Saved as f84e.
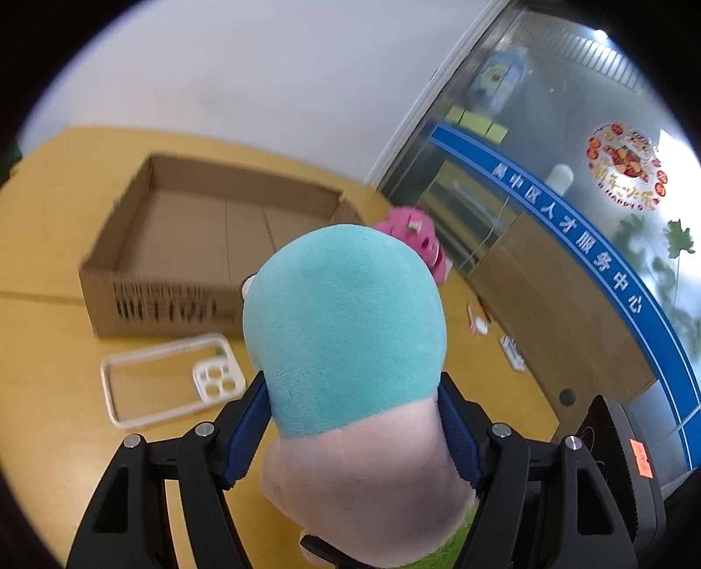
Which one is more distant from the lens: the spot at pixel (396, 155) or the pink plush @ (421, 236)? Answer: the spot at pixel (396, 155)
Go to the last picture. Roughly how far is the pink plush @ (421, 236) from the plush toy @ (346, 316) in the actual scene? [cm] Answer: 58cm
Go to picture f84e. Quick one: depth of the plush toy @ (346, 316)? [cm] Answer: 10cm
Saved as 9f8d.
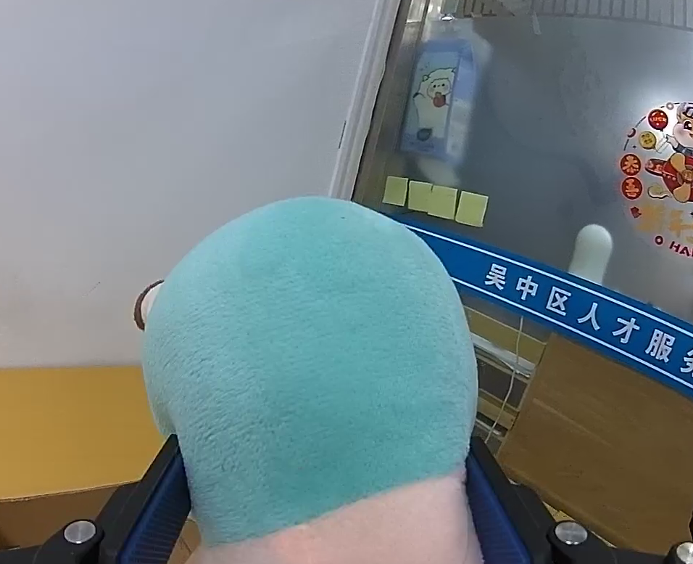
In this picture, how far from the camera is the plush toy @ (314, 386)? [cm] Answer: 10cm
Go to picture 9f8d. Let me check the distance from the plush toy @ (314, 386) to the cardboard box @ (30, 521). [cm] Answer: 53cm
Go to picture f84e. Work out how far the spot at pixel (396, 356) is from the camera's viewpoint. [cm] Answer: 9cm
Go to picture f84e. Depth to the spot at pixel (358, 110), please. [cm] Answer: 86cm
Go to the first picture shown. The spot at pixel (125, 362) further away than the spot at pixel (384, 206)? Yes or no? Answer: no
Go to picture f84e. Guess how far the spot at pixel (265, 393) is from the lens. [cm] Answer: 10cm
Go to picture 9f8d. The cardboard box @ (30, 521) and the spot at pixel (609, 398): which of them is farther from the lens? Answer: the spot at pixel (609, 398)
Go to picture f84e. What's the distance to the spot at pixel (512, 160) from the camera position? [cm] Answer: 72cm
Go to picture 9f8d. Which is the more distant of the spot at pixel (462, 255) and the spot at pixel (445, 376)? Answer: the spot at pixel (462, 255)
